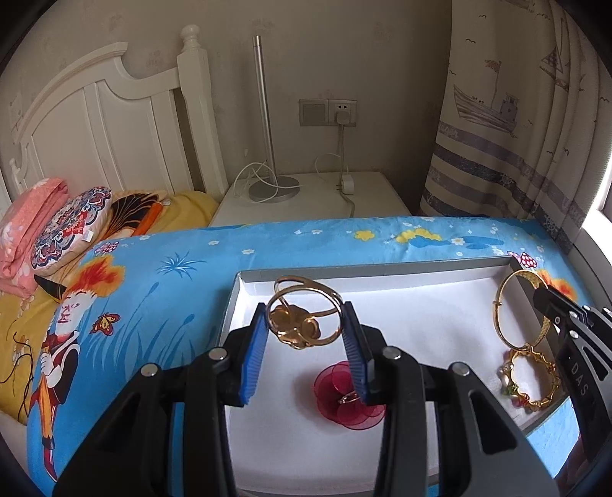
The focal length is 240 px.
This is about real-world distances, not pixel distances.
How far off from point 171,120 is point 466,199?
2.779ft

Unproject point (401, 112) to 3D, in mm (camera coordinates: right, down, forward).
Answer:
(307, -442, 607)

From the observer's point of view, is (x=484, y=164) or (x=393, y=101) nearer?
(x=484, y=164)

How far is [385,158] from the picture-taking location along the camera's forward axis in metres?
0.71

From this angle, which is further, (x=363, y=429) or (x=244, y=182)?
(x=244, y=182)

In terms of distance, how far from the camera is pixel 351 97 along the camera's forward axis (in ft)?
1.93

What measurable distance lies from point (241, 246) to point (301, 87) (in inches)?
22.65

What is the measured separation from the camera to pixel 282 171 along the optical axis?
748mm

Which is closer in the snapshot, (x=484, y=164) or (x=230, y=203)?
(x=484, y=164)

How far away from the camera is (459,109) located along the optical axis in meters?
0.38

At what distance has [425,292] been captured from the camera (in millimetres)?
197

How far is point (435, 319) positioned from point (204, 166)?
2.364 ft

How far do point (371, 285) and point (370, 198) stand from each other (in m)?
0.46

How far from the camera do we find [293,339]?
0.11 m

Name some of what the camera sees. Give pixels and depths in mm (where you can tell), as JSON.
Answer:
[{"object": "gold flower bangle", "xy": [303, 317]}, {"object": "white headboard", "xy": [115, 125]}, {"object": "grey-rimmed white tray", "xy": [383, 268], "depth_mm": 193}, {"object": "red petal brooch", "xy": [348, 397], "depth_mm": 119}, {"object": "curtain", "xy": [516, 133]}, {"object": "white nightstand", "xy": [310, 203], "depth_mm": 601}]

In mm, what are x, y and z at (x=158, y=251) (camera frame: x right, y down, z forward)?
(-183, 0, 254)

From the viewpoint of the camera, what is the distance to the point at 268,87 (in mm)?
567

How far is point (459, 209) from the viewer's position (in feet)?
1.49
